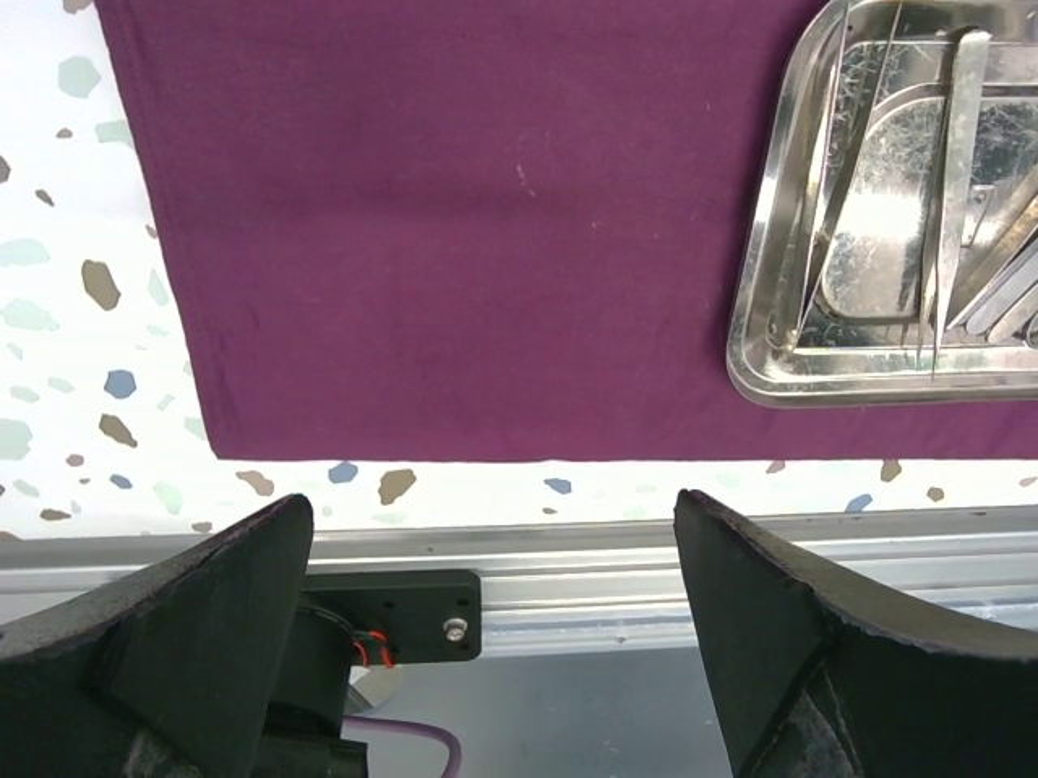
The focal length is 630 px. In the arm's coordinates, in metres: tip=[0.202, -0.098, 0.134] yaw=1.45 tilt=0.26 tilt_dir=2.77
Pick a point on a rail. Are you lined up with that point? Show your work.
Rail: at (536, 559)
Going straight down, the gripper lands at: (485, 286)
Offset right in the image ~ 0.023 m
Offset up in the image ~ -0.162 m
Image right, in the arm's axes = (cos(yaw), sin(yaw)) = (cos(1.45), sin(1.45)) = (0.121, 0.993)
Image up, in the arm's axes = (-sin(yaw), cos(yaw)) = (-0.993, 0.121)
Move = offset right * image right + offset up * image up = 0.023 * (0.121, 0.993) + (-0.162) * (-0.993, 0.121) = (0.164, 0.003) m
Target = tip + move = (0.202, -0.098) + (0.164, 0.003) = (0.366, -0.095) m
Length of the move = sqrt(0.164**2 + 0.003**2) = 0.164 m
Lined up (within 0.02 m)? 0.164 >= 0.02, so no
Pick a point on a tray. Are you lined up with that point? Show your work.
Tray: at (763, 308)
Going straight down, the gripper lands at: (485, 286)
Offset right in the image ~ 0.114 m
Offset up in the image ~ -0.010 m
Image right, in the arm's axes = (cos(yaw), sin(yaw)) = (cos(1.45), sin(1.45)) = (0.121, 0.993)
Image up, in the arm's axes = (-sin(yaw), cos(yaw)) = (-0.993, 0.121)
Move = offset right * image right + offset up * image up = 0.114 * (0.121, 0.993) + (-0.010) * (-0.993, 0.121) = (0.024, 0.112) m
Target = tip + move = (0.202, -0.098) + (0.024, 0.112) = (0.226, 0.014) m
Length of the move = sqrt(0.024**2 + 0.112**2) = 0.115 m
Lined up (within 0.02 m)? 0.115 >= 0.02, so no
